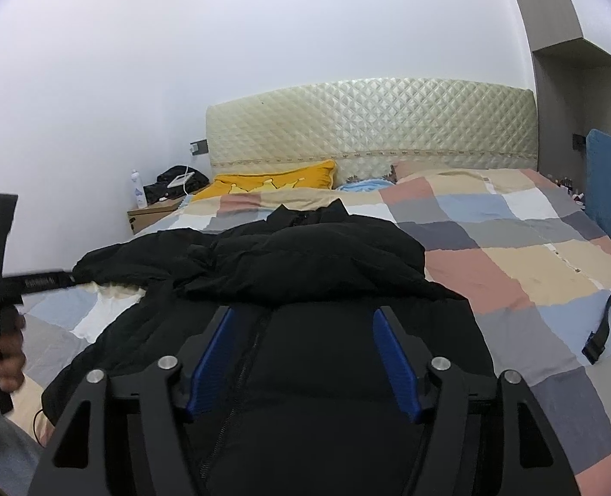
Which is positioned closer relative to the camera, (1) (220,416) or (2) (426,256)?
(1) (220,416)

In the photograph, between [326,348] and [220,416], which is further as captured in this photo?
[326,348]

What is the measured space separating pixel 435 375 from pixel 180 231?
664 mm

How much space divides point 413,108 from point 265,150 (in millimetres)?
741

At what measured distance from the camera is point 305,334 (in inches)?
12.50

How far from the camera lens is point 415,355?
0.260 feet

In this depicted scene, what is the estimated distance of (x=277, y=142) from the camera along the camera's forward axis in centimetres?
122.8

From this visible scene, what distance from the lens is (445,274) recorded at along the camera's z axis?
0.475 meters

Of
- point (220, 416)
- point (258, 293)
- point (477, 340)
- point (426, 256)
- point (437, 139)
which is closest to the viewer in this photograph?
point (220, 416)

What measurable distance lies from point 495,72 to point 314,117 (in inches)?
38.79

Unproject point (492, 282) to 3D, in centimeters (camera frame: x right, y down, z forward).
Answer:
(35.9, 6.8, 41.7)

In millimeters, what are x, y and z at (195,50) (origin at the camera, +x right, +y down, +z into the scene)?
(-662, -1186, 1169)

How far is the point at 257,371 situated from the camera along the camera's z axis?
0.893 feet

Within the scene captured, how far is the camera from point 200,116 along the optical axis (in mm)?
1369

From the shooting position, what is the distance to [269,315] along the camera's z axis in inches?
14.32

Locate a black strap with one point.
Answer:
[602, 324]

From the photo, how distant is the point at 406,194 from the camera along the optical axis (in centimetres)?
86.0

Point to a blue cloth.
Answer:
[606, 183]

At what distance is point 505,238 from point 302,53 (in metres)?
1.212
